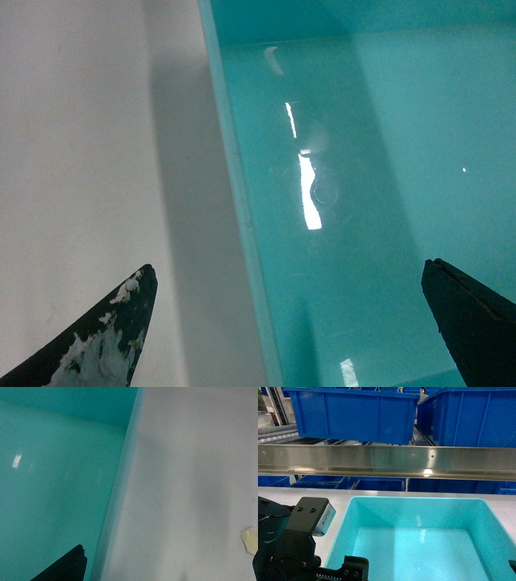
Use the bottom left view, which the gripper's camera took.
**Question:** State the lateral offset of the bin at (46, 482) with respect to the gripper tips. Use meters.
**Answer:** Looks like 0.111 m to the left.

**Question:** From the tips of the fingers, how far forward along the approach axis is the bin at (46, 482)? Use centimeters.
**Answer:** 10.2 cm ahead.

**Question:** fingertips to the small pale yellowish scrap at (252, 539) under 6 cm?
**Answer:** no

